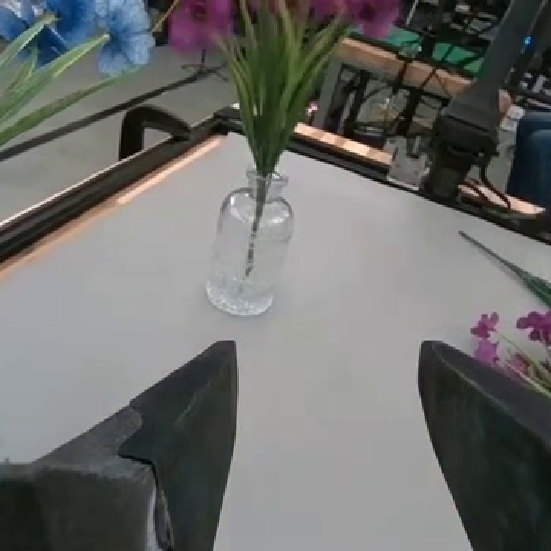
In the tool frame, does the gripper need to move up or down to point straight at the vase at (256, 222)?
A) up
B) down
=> B) down
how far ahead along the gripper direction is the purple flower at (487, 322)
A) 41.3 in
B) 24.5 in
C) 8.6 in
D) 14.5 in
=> D) 14.5 in
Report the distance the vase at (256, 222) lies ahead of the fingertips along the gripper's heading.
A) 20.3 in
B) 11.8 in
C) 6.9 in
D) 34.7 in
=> B) 11.8 in
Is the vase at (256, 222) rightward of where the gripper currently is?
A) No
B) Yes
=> A) No
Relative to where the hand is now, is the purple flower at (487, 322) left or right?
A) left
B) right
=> B) right
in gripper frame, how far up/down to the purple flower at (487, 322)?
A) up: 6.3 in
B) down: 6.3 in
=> B) down: 6.3 in
